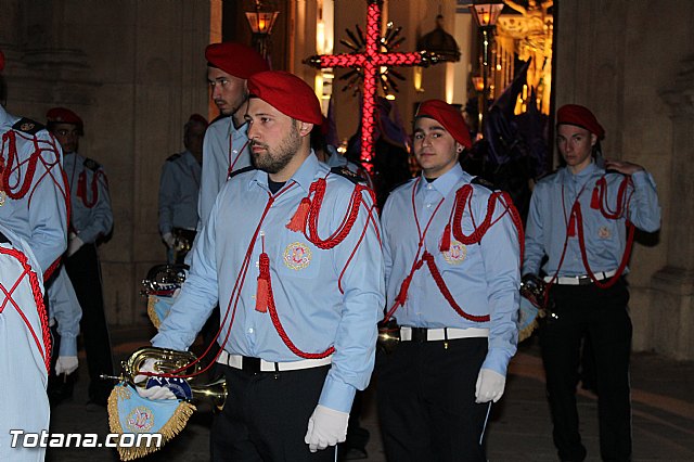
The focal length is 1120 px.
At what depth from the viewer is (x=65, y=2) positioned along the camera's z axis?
39.7ft

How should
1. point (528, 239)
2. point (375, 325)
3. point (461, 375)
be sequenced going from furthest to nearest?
point (528, 239) → point (461, 375) → point (375, 325)

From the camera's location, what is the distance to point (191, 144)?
422 inches

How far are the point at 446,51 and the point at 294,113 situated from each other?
26.3 m

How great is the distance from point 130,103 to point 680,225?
5875 millimetres

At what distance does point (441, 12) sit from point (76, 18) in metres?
24.4

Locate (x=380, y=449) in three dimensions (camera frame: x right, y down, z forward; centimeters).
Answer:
(22, 145, 743)

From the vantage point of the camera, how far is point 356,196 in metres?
4.16

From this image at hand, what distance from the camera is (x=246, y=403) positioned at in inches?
159

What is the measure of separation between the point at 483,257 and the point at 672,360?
20.2 feet

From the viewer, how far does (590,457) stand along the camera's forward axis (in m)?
7.37

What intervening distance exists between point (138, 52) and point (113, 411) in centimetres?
872

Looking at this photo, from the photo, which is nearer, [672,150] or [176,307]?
[176,307]

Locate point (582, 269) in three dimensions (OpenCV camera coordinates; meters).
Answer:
(1.47, 0.24, 6.99)

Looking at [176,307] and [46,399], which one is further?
[176,307]

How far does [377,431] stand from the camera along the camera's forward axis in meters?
7.91

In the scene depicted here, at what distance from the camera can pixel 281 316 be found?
13.3 ft

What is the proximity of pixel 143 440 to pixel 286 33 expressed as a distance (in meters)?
20.6

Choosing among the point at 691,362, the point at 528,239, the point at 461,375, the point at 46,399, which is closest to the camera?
the point at 46,399

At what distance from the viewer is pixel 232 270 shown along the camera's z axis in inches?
164

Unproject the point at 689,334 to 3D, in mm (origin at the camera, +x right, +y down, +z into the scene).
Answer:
(3274, 991, 10734)

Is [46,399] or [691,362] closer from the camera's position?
[46,399]

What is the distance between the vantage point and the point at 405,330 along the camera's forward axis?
17.5ft
